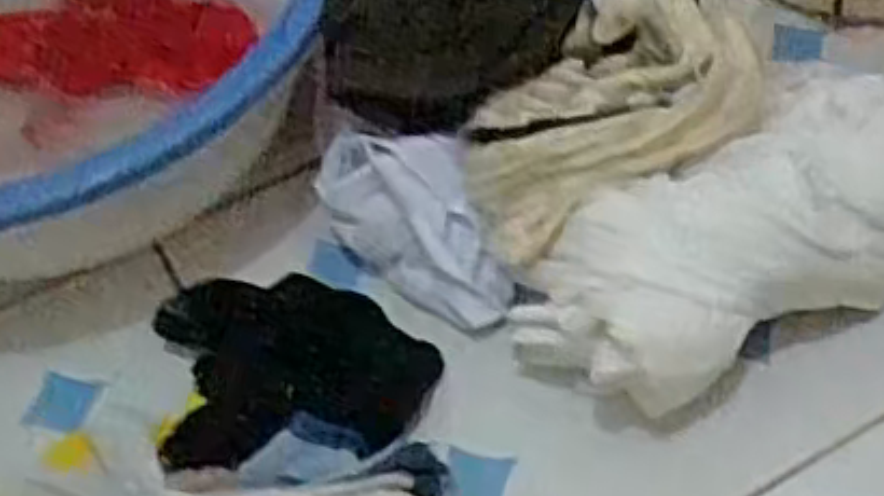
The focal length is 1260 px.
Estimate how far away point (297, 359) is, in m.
0.574
